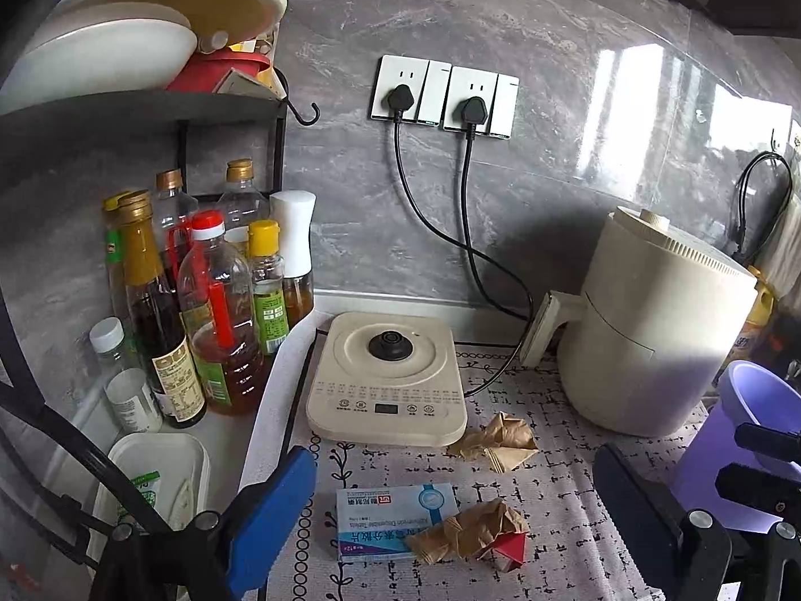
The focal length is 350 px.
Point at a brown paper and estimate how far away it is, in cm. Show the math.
Pixel: (514, 436)
Endpoints: (470, 460), (529, 427)
Apparent size = √((529 − 470)² + (460 − 427)²) = 68 px
True size ≈ 7.2 cm
Depth = focal length × true size / apparent size = 350 × 7.2 / 68 = 37.1 cm
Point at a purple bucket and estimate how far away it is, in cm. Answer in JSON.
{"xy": [709, 456], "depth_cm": 27.0}
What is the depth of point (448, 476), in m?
0.333
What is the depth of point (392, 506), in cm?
27.0
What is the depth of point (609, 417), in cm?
39.8
